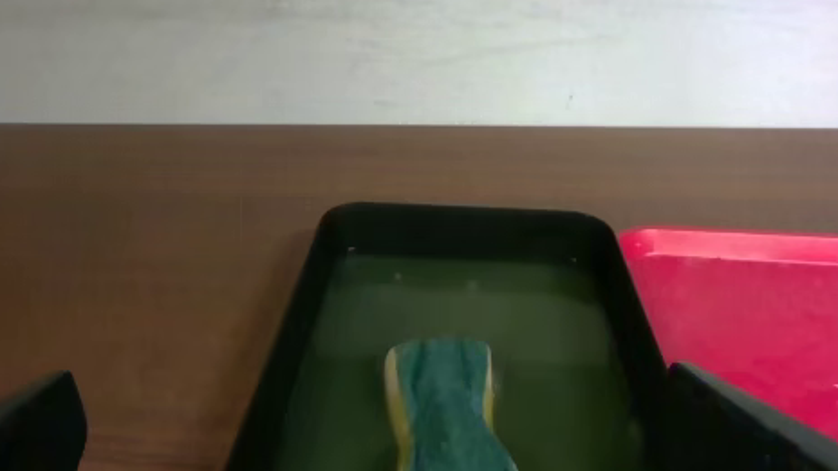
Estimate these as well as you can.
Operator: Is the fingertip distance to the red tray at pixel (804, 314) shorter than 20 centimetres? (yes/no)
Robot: No
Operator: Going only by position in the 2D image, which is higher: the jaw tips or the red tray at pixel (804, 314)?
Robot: The red tray at pixel (804, 314)
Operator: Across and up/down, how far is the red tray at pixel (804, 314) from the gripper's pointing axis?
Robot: 26.0 centimetres right / 15.0 centimetres down
